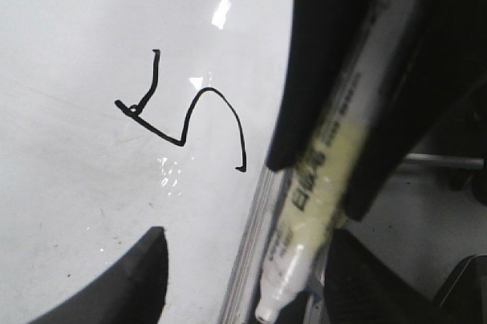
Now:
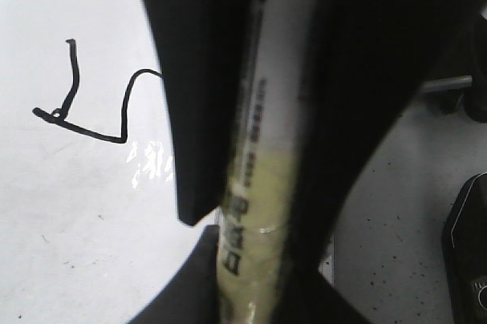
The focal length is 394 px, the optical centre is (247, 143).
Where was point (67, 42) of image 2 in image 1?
[154, 51]
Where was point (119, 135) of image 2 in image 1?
[179, 139]
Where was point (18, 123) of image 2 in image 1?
[101, 110]
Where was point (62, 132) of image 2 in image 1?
[135, 126]
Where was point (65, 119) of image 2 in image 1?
[139, 115]
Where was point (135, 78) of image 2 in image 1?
[201, 94]
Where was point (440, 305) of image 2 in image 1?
out of view
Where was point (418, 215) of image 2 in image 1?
[409, 283]
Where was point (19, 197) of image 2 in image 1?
[89, 172]
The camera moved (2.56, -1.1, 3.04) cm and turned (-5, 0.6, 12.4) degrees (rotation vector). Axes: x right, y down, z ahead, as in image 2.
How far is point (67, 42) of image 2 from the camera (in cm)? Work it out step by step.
In image 1: (154, 51)
Lens distortion: small
Without the rotation = (154, 51) rotated by (5, -0.6, -12.4) degrees = (126, 37)
Parallax in x = 126 - 67 = 59 px
Pixels from centre = 126 - 247 = -121 px
Depth = (focal length * move right - pixels from centre * move ahead) / parallax = (394 * 2.56 - (-121) * 3.04) / 59 = (1008.64 - (-367.84)) / 59 = 1376.48 / 59 = 23.3 cm
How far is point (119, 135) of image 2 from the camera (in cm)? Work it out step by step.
In image 1: (179, 139)
Lens distortion: small
Without the rotation = (179, 139) rotated by (5, -0.6, -12.4) degrees = (172, 120)
Parallax in x = 172 - 119 = 53 px
Pixels from centre = 172 - 247 = -75 px
Depth = (focal length * move right - pixels from centre * move ahead) / parallax = (394 * 2.56 - (-75) * 3.04) / 53 = (1008.64 - (-228)) / 53 = 1236.64 / 53 = 23.3 cm
